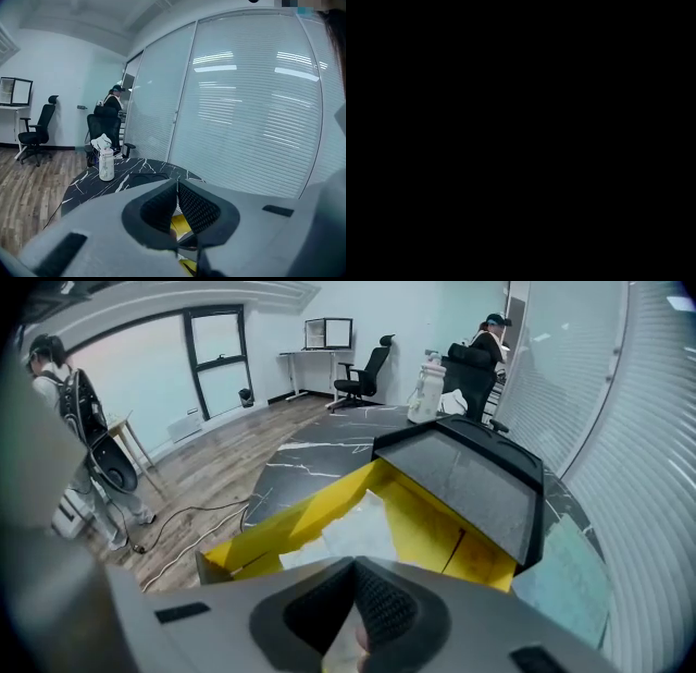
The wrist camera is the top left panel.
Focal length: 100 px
Please compare the spot at pixel (191,166) and the spot at pixel (219,107) and say which is nearer to the camera.
A. the spot at pixel (191,166)
B. the spot at pixel (219,107)
B.
What's the distance to the spot at pixel (215,128) from the camera position?
A. 6603 millimeters
B. 659 millimeters
C. 3062 millimeters
D. 1420 millimeters
B.
I'd like the distance from the camera to the spot at pixel (238,130).
A. 59 millimeters
B. 125 millimeters
C. 559 millimeters
D. 264 millimeters
C.
For the spot at pixel (156,69) and the spot at pixel (102,170), which is farther from the camera?
A. the spot at pixel (102,170)
B. the spot at pixel (156,69)
B.
Compute the depth of the spot at pixel (116,102) in camera coordinates.
A. 2415 millimeters
B. 4041 millimeters
C. 6763 millimeters
D. 1443 millimeters
D.
Distance between the spot at pixel (116,102) and the spot at pixel (219,107) please
A. 1592 millimeters
B. 2361 millimeters
A.
